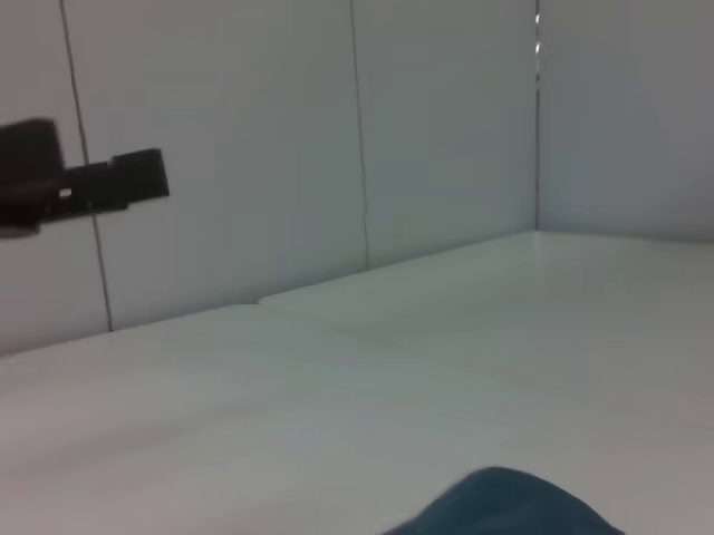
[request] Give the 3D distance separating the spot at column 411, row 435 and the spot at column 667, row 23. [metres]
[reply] It's about 0.849 metres.
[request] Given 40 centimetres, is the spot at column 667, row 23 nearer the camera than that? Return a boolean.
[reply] False
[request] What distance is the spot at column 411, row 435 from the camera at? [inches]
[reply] Around 17.8 inches.
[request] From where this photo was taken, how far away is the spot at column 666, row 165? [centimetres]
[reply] I'd say 104.6 centimetres.
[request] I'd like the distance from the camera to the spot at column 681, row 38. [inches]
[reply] The spot at column 681, row 38 sits about 39.4 inches away.
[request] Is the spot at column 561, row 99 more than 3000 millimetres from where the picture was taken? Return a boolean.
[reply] False
